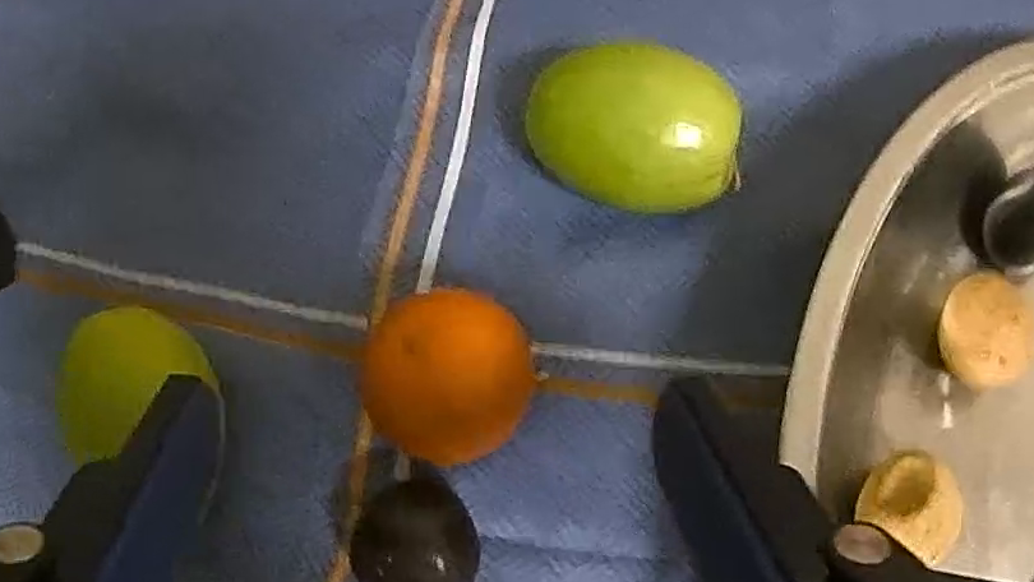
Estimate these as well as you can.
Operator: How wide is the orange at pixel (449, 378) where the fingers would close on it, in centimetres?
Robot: 3.4
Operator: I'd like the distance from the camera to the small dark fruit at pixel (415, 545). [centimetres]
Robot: 14.2
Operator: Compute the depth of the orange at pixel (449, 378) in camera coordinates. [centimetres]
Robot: 14.6
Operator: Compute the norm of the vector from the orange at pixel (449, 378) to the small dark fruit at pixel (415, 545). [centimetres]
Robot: 3.5
